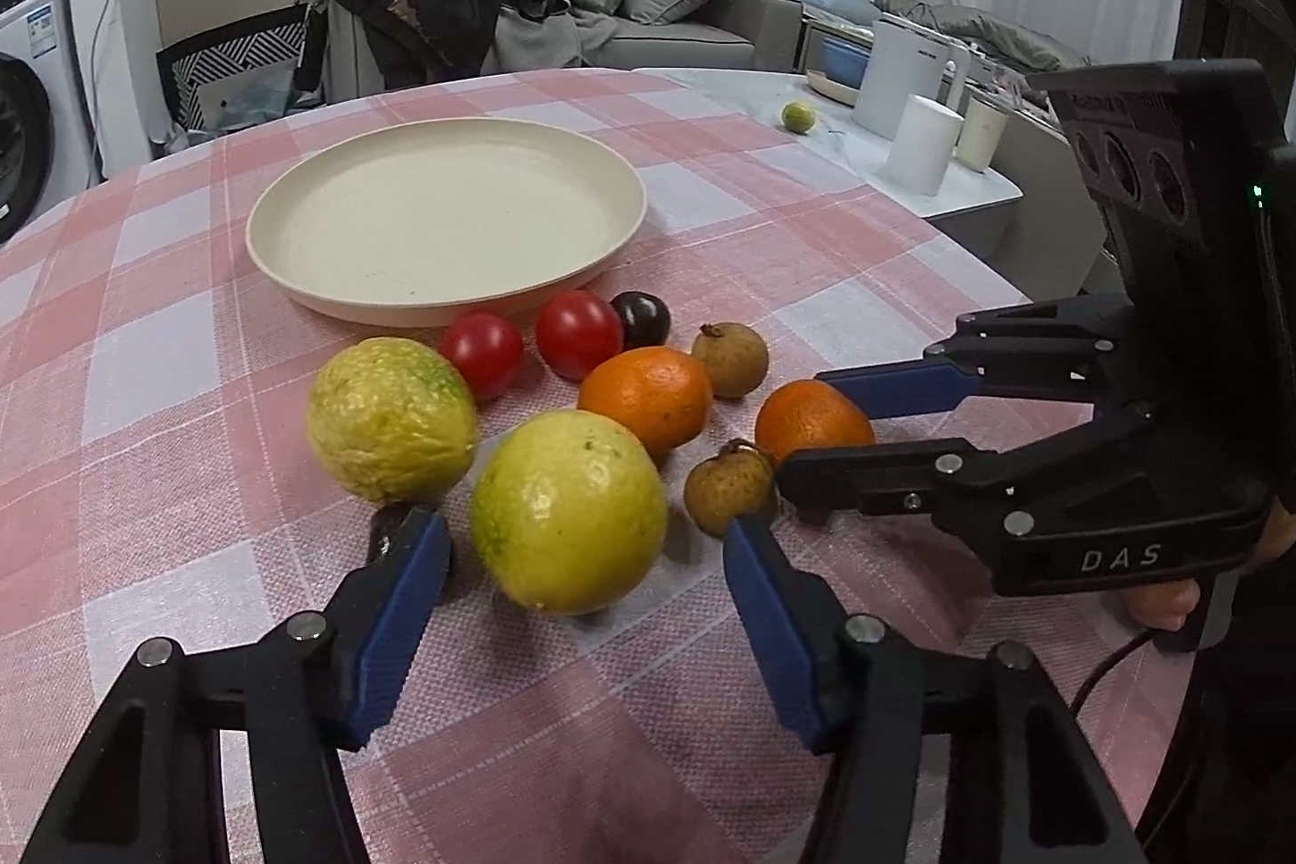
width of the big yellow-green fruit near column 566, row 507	4.4 centimetres.
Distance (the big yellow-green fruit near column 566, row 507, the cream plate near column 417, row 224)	19.9 centimetres.
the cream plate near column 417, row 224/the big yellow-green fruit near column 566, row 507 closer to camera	The big yellow-green fruit.
